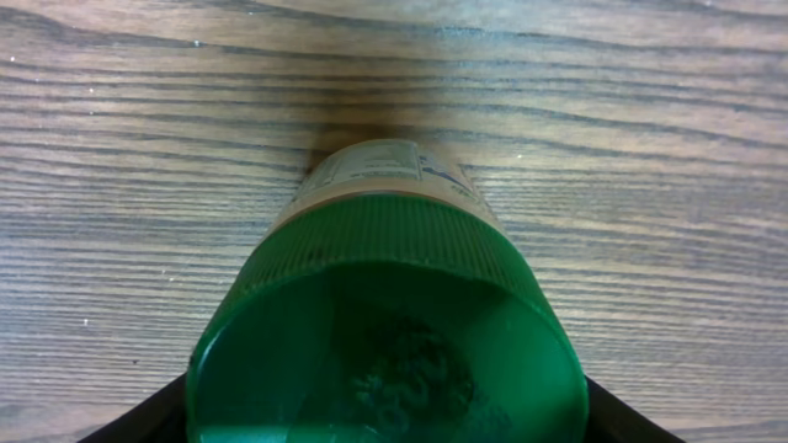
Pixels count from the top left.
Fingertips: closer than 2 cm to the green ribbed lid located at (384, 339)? no
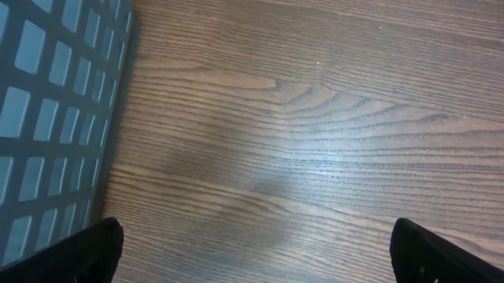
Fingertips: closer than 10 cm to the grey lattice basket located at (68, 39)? no
